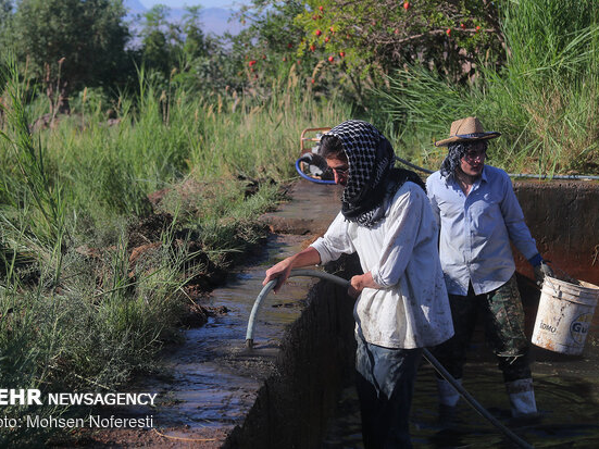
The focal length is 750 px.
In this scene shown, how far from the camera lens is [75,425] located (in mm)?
2711

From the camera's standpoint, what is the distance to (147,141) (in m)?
8.67

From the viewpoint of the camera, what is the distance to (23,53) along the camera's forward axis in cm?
2058

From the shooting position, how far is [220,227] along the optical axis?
558 cm

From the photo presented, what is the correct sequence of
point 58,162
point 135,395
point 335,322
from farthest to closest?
point 58,162
point 335,322
point 135,395

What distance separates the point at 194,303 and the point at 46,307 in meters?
1.02

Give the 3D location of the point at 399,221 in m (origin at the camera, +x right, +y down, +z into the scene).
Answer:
(0.44, -0.01, 3.30)

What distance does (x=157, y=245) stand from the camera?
4887 millimetres

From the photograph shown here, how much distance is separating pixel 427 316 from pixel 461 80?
8.22 m

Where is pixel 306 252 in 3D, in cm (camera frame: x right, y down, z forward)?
(3, 14, 376)

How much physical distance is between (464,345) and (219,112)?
6.00 metres

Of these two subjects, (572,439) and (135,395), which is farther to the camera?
(572,439)

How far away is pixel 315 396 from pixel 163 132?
5.44 m

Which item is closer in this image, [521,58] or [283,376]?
[283,376]

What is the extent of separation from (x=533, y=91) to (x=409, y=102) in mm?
2208

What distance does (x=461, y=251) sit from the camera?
4869 millimetres

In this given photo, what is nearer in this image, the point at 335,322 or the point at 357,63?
the point at 335,322

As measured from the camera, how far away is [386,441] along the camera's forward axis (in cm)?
364

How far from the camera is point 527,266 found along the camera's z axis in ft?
24.5

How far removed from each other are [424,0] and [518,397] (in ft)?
21.5

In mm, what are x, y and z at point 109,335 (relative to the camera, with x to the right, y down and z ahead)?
(-870, 507, 3402)

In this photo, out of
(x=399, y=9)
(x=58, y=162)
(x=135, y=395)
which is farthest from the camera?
(x=399, y=9)

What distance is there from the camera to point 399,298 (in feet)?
11.3
